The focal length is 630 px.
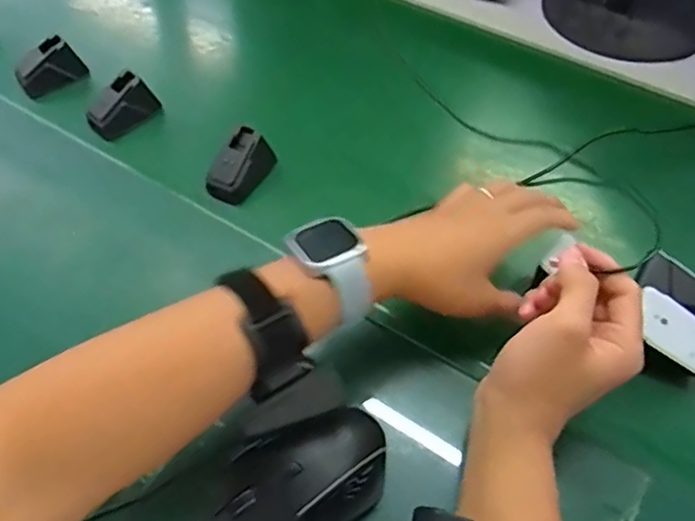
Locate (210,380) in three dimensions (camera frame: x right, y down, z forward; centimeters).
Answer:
(-7.7, 6.8, 35.8)

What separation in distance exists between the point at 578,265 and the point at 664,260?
5.52 inches

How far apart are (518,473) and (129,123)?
494 millimetres

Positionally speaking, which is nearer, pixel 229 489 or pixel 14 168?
pixel 229 489

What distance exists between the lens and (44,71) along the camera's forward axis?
673mm

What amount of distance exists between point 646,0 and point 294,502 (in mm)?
695

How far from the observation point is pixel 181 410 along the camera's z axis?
1.154 ft

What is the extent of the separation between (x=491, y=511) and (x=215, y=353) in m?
0.177

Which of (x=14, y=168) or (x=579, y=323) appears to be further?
(x=14, y=168)

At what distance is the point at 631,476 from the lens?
41.6 centimetres

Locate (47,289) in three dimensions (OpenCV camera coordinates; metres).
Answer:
(-0.244, 0.024, 0.523)

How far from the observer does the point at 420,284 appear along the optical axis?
423 mm

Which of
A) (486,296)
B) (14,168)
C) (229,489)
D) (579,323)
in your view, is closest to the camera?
(579,323)

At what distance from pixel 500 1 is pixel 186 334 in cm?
59.5

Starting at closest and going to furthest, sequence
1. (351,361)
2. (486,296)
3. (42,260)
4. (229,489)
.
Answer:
(229,489) → (486,296) → (351,361) → (42,260)

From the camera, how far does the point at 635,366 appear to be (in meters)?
0.372

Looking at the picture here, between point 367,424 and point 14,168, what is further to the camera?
point 14,168

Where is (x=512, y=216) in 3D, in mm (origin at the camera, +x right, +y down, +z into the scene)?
(119, -32, 449)

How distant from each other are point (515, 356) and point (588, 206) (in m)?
0.279

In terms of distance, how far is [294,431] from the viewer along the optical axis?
406 mm

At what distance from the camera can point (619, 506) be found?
409 millimetres

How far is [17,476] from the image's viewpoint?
1.033 ft

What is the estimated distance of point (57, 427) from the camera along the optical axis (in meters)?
0.327
